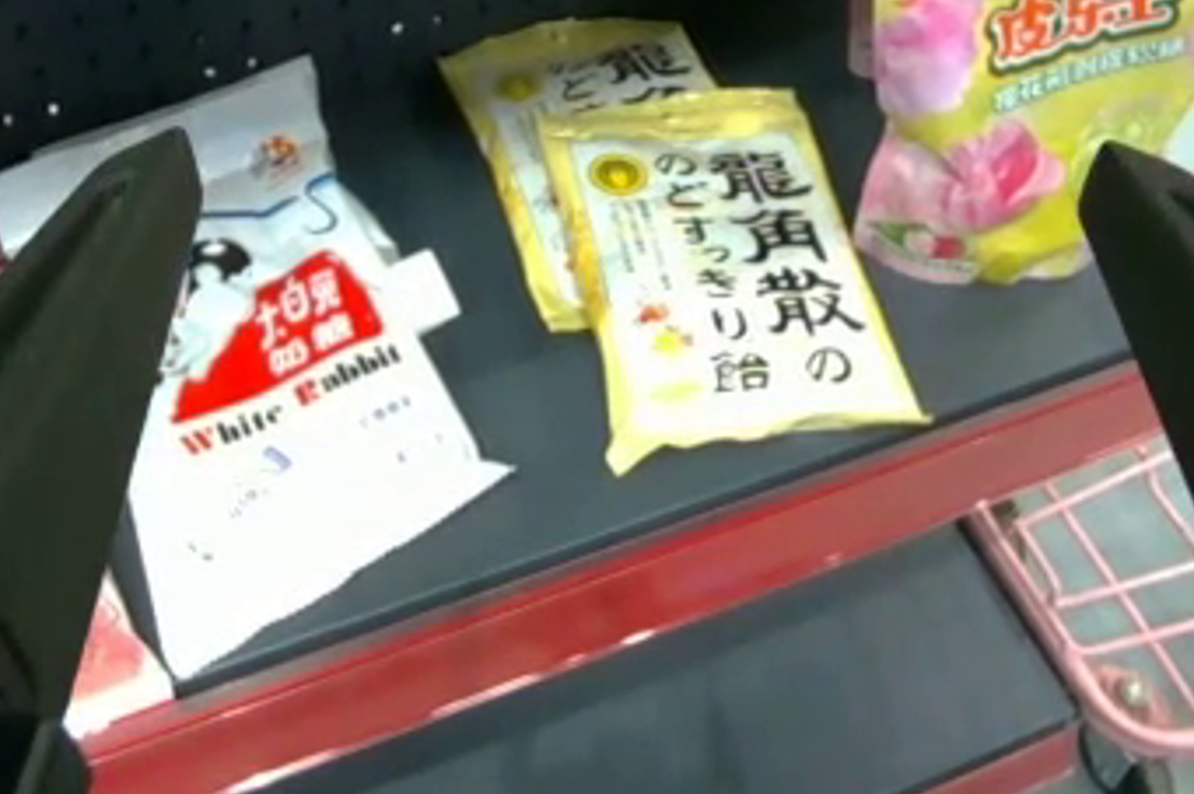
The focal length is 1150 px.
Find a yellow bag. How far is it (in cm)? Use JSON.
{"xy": [716, 264], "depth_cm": 49.2}
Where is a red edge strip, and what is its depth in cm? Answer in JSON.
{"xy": [201, 750], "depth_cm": 39.8}
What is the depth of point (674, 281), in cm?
48.2
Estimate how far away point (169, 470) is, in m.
0.415
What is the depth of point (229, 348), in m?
0.437
